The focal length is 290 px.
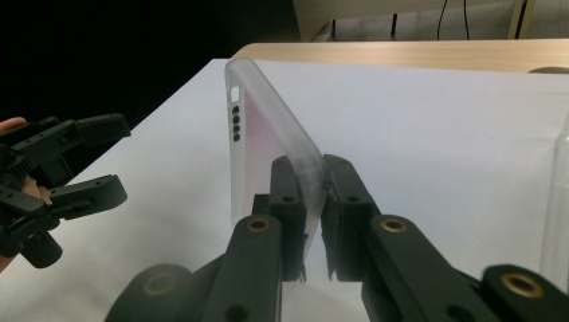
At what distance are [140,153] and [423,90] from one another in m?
0.41

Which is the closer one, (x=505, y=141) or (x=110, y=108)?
(x=505, y=141)

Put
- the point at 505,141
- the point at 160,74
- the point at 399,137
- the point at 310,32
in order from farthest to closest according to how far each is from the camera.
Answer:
the point at 310,32 > the point at 160,74 > the point at 399,137 > the point at 505,141

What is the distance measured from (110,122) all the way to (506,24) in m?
1.61

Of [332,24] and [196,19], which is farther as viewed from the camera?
[332,24]

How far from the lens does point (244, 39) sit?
116.8 centimetres

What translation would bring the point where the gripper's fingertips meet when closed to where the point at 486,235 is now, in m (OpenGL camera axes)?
(0.139, -0.048, -0.098)

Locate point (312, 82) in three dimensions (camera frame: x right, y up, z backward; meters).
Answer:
(0.041, 0.113, -0.423)

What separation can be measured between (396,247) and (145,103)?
100.7cm

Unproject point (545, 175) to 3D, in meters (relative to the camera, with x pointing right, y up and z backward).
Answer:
(0.203, -0.011, -0.225)

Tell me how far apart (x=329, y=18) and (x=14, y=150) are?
1.62 m

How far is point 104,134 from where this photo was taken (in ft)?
0.88

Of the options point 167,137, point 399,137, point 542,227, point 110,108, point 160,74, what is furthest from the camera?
point 160,74

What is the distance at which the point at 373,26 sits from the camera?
1.87m

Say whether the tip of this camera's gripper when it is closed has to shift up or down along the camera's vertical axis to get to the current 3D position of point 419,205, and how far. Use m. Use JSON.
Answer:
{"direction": "down", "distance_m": 0.032}

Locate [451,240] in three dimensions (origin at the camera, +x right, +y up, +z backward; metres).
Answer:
(0.125, -0.060, -0.216)

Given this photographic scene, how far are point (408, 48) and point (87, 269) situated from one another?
51.7cm

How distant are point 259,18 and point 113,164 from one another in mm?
948

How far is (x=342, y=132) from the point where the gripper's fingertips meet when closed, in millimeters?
232

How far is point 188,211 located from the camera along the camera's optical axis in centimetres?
33.4

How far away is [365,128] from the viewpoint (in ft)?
1.07

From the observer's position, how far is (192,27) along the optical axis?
38.40 inches

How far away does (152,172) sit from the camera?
0.41 metres

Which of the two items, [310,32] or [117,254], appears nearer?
[117,254]

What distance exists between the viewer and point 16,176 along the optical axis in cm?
21.8

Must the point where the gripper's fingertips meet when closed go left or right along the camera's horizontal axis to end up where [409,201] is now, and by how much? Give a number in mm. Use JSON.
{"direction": "right", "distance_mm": 99}

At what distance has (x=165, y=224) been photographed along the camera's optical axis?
332mm
